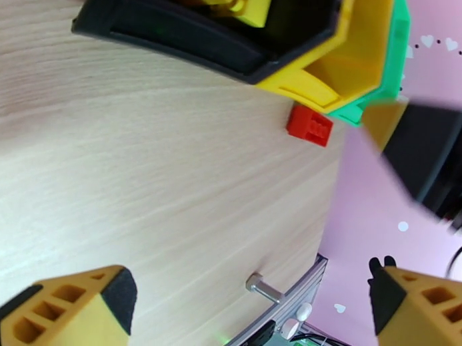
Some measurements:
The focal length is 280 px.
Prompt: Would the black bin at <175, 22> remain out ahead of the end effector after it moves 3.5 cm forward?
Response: yes

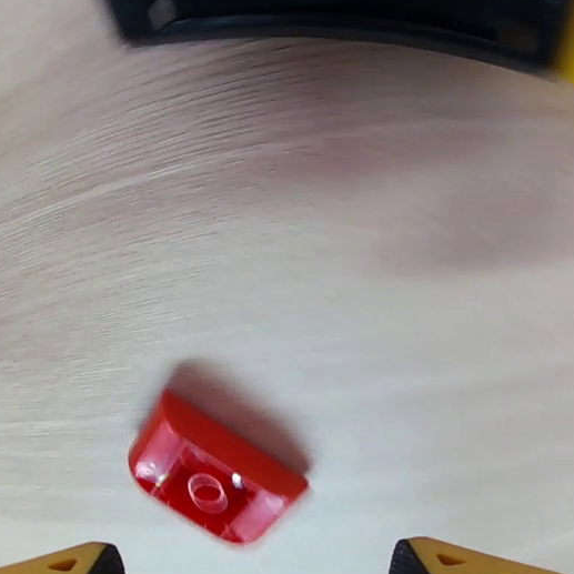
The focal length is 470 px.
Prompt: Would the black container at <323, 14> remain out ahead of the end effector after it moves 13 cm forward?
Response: no

